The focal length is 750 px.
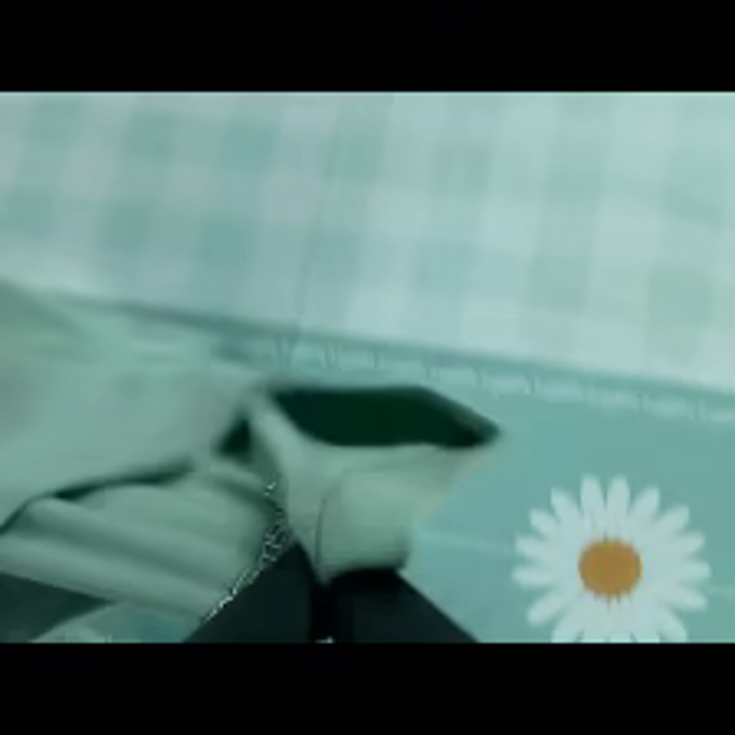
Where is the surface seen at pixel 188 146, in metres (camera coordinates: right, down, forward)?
(-0.102, -0.205, 0.588)

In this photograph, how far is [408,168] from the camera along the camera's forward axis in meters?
0.564

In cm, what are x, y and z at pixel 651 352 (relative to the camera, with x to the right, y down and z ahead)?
(22.9, -3.8, 51.9)

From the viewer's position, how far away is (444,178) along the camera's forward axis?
560mm

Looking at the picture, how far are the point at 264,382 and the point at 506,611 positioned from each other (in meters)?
0.227

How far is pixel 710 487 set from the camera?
49.6cm

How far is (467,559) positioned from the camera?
1.640 ft

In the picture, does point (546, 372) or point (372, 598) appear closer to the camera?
point (372, 598)

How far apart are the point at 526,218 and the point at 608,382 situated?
0.133 metres

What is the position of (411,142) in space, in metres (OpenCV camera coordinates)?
(0.070, -0.201, 0.568)

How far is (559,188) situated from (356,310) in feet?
0.566

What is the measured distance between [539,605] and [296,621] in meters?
0.382

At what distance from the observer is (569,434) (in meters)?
0.513

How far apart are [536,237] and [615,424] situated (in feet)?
0.477

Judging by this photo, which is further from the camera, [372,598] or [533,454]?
[533,454]

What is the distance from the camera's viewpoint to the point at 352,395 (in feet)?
1.746

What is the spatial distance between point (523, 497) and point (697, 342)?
0.161 m

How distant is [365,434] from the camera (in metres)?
0.525

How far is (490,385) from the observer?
0.526 meters

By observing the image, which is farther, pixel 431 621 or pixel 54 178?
pixel 54 178

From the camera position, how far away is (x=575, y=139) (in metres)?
0.553
